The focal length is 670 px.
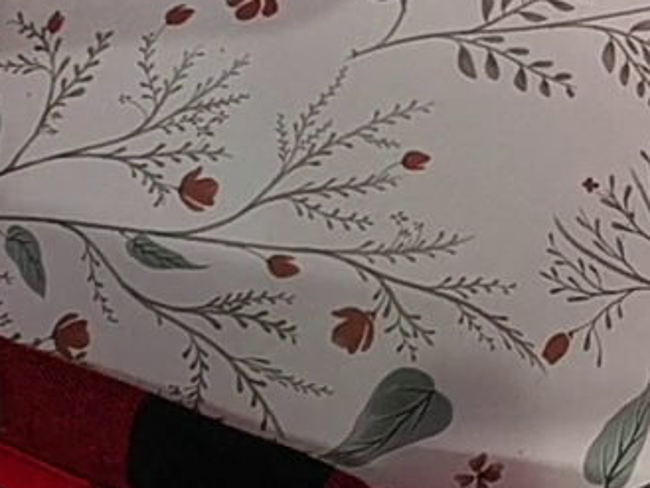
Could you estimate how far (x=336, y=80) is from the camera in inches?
7.16

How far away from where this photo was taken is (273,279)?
174 millimetres

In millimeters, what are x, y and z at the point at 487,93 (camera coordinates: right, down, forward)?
(44, -41, 178)

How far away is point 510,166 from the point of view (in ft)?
0.57

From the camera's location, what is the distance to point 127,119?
0.18 m

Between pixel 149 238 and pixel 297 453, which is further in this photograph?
pixel 149 238

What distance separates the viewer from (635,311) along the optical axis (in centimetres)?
16.4

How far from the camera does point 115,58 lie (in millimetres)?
189

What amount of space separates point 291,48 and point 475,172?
62mm

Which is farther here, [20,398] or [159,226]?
[159,226]

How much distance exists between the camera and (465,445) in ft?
0.53

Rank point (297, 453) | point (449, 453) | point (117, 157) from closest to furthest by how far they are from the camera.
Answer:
point (297, 453) < point (449, 453) < point (117, 157)

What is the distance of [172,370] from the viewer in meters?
0.17

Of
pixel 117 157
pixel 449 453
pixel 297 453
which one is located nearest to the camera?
pixel 297 453

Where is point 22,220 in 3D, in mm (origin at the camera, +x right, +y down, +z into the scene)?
(-88, -7, 183)

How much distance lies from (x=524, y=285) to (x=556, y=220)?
0.064ft

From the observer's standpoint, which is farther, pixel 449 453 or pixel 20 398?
pixel 449 453

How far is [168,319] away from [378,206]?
0.205 feet

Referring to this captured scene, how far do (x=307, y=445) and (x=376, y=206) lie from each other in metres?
0.06

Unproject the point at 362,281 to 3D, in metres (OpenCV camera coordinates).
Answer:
(0.010, 0.010, 0.172)

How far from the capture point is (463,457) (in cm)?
16.1

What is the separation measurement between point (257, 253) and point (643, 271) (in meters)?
0.10
